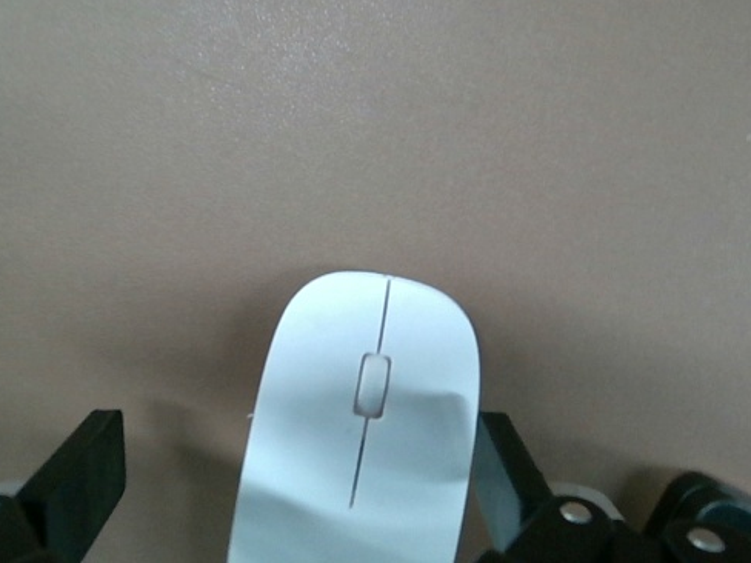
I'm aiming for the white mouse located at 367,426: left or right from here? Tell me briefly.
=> Relative to the gripper, the white mouse located at 367,426 is on the right.
